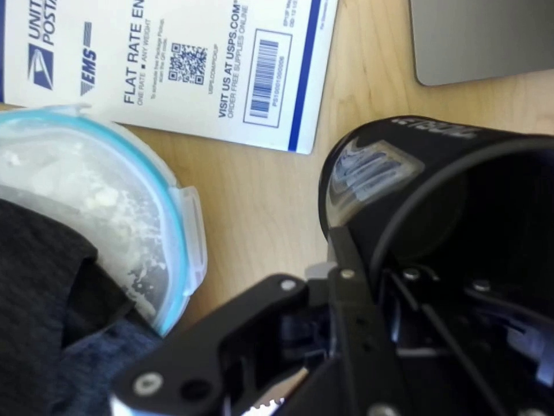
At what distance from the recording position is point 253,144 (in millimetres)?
306

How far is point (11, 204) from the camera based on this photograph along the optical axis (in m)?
0.228

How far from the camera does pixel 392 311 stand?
0.428 feet

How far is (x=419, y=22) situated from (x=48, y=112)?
23.8 centimetres

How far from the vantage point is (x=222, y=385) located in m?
0.087

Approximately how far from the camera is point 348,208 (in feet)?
0.591

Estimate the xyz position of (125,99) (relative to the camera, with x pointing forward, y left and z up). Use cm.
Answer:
(30.2, 10.8, 7.7)

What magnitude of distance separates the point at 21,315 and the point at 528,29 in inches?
13.76

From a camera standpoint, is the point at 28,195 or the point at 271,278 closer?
the point at 271,278

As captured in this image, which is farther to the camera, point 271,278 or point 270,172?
point 270,172

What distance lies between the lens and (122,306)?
9.06 inches

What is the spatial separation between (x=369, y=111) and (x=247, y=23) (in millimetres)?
104

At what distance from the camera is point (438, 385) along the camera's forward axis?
8.6cm

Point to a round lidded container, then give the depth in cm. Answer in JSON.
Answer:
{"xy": [77, 196], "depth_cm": 24.4}

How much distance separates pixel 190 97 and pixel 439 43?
0.571ft

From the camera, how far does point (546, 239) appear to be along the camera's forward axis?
186 millimetres

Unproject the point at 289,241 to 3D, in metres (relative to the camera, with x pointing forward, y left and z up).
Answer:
(0.322, -0.009, -0.026)

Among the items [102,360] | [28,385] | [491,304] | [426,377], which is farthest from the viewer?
[102,360]
